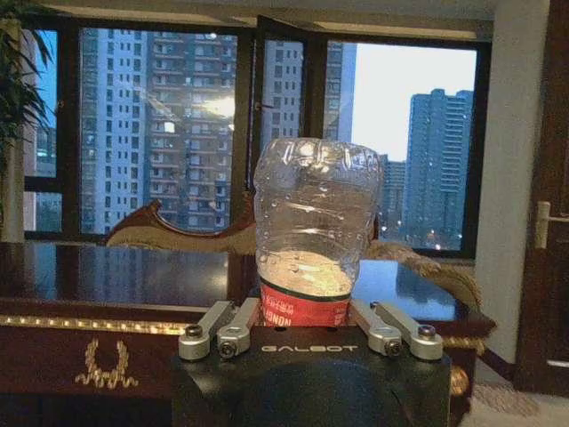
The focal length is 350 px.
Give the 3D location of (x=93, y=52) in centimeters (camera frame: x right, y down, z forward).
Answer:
(-135.0, -116.5, 247.0)

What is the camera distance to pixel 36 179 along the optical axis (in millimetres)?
2521

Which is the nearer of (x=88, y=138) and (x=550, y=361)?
(x=550, y=361)

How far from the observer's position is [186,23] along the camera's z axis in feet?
8.066

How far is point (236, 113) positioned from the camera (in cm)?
256.5

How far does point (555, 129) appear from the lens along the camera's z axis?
5.312 ft

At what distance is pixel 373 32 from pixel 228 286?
2508 millimetres

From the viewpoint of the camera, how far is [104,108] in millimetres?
2516

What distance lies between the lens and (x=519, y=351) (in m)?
1.714

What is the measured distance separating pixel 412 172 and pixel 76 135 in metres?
2.511

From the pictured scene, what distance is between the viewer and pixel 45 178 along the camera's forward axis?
2.526m

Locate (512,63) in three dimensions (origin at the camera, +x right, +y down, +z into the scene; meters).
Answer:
(1.257, -0.822, 1.885)

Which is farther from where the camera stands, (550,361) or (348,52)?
(348,52)

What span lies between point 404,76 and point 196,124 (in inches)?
62.32

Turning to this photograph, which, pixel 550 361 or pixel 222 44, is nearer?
pixel 550 361

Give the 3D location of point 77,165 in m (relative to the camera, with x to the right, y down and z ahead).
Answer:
(-1.498, -0.356, 2.530)

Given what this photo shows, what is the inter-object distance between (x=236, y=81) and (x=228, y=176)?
0.698m

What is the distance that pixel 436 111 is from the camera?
8.616 feet

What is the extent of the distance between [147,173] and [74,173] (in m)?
0.527

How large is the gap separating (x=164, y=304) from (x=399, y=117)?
2.504 meters

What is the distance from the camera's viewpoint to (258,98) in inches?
94.26
